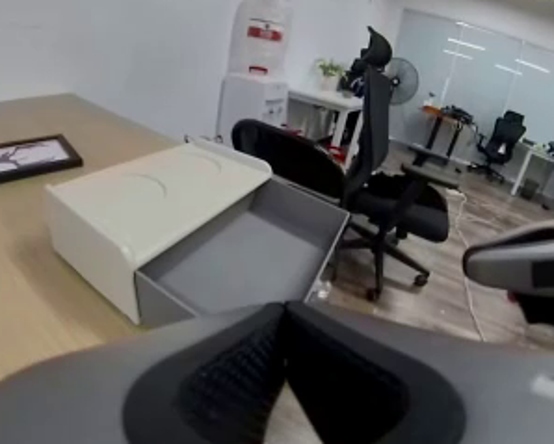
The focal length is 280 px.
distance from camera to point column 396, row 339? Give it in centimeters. Point column 396, row 339 sits about 7.4cm away.
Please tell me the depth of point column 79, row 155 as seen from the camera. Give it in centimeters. About 42.1cm from the camera.
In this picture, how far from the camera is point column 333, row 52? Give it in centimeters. Estimated at 256.7cm.
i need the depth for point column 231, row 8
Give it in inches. Roughly 47.5in.
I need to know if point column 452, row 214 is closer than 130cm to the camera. No
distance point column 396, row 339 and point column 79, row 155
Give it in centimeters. Around 53.6cm.
